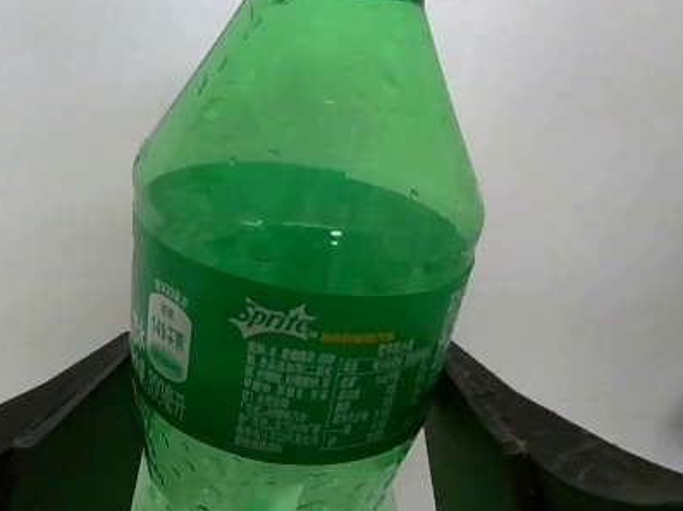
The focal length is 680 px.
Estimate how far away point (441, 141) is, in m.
0.105
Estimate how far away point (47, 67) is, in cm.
24.5
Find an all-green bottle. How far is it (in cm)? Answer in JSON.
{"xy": [310, 212], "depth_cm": 9.4}
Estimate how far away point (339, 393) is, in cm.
10.4
